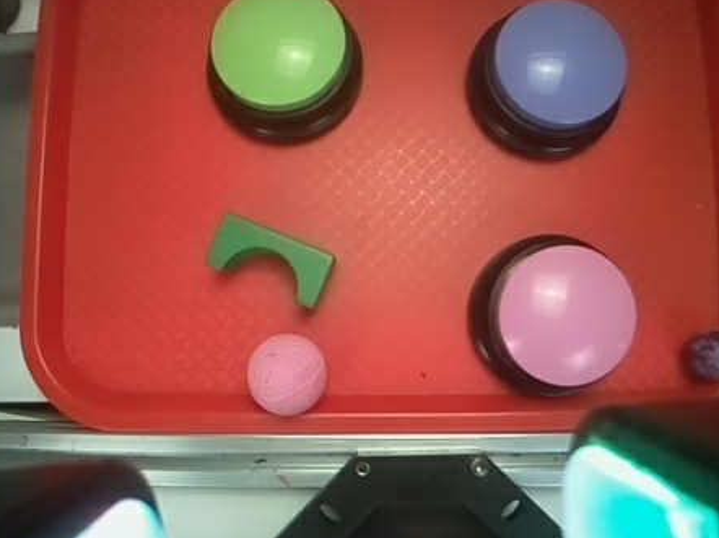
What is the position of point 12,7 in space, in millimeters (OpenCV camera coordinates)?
(-202, -153, 305)

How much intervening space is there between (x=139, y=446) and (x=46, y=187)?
5.73 inches

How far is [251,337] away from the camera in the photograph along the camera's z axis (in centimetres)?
28.5

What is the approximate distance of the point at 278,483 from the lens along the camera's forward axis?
27.2 centimetres

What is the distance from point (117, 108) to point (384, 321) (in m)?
0.19

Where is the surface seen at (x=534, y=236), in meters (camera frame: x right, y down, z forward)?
(0.095, -0.018, 0.291)

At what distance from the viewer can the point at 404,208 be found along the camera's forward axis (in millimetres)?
294

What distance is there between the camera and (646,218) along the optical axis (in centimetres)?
29.2

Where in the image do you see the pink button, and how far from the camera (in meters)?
[566, 316], 0.256 meters

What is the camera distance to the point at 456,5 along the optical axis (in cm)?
30.9

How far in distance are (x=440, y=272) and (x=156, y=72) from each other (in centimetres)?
19.4

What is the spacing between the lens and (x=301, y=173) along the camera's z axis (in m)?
0.30

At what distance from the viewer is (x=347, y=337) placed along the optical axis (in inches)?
11.23

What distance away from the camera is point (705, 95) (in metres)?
0.30

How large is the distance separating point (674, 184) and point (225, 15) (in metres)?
0.26
